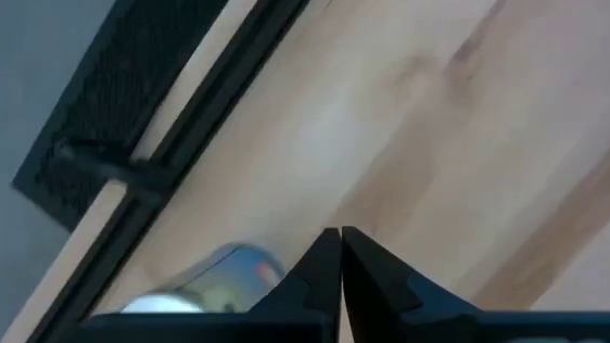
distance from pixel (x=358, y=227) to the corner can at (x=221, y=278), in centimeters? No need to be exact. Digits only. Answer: 9
